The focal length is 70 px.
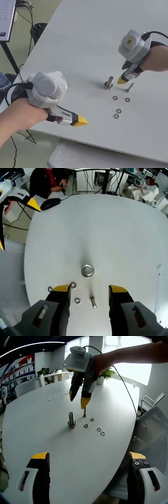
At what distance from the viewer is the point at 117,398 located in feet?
1.98

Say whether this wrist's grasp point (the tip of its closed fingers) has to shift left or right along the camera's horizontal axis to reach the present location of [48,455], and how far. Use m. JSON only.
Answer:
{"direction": "left", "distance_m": 0.062}

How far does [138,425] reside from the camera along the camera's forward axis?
35.6cm

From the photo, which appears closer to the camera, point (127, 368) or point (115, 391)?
point (115, 391)

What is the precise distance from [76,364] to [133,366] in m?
2.73

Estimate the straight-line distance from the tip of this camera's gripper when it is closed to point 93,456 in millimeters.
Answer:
122

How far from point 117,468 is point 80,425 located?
23.2cm

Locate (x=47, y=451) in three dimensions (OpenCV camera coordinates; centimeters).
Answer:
(-13.1, 10.9, 22.1)

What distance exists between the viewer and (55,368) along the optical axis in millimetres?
3419

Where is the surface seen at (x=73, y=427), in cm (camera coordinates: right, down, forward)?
(-4.5, 3.0, 31.0)

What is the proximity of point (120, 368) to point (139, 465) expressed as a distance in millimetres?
2868

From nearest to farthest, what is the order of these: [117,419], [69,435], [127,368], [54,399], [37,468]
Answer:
1. [37,468]
2. [69,435]
3. [117,419]
4. [54,399]
5. [127,368]

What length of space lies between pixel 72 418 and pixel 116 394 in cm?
59.5

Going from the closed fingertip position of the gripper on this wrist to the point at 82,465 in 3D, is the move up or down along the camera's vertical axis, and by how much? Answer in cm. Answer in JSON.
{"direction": "down", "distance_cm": 7.7}

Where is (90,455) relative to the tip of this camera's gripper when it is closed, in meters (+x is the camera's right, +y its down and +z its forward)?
(0.015, 0.055, 0.109)

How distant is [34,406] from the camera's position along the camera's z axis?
1.487 feet

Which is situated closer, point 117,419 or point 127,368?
point 117,419

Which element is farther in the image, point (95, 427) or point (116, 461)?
point (95, 427)

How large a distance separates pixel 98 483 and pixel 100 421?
271 mm

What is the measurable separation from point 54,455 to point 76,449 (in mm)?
80

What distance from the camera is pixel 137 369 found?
59.46 inches

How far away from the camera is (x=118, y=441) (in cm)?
26.6

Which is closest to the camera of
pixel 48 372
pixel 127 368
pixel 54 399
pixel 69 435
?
pixel 69 435

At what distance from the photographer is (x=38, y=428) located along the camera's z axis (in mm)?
299

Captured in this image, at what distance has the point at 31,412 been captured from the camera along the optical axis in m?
0.40

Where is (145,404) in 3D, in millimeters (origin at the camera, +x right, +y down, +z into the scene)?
(1422, -384, 1260)

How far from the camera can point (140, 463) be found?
0.199 ft
